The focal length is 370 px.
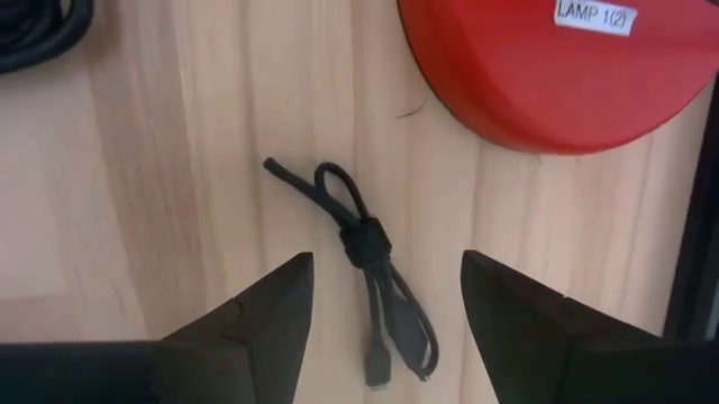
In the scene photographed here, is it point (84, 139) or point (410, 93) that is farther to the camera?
point (410, 93)

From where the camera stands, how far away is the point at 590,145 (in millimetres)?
146

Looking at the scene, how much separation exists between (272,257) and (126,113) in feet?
0.238

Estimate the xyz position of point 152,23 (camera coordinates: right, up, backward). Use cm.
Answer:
(-6.7, 6.0, -11.9)

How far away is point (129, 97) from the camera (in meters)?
0.122

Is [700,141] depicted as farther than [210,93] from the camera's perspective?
Yes

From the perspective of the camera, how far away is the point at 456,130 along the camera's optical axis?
0.155 meters

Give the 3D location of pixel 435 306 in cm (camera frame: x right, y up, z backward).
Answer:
(3.7, -4.9, -17.2)

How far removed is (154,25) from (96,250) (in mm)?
81

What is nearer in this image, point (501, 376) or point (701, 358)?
point (701, 358)

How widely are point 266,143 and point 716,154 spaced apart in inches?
8.66

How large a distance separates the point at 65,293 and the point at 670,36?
0.245 meters

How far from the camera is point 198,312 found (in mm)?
144

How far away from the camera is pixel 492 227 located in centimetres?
17.0

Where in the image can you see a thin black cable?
[362, 260]

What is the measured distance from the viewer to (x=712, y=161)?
18.4cm

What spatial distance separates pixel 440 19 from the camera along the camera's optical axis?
12.0 cm

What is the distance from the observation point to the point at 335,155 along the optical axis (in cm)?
14.4
